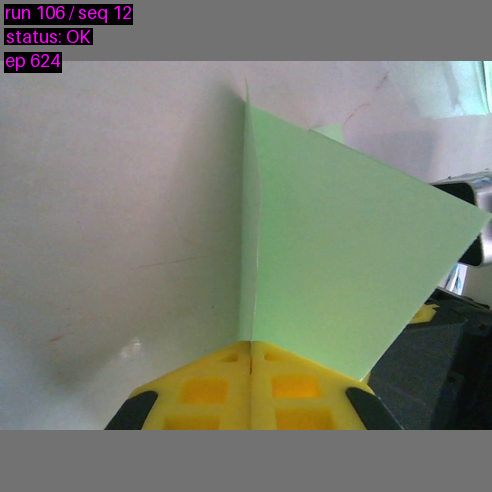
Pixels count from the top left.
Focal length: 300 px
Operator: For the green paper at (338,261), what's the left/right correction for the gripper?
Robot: 3.2 centimetres to the right
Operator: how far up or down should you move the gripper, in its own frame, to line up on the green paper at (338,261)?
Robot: 1.8 centimetres up
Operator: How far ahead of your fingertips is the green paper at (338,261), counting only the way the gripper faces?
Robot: About 2.9 centimetres
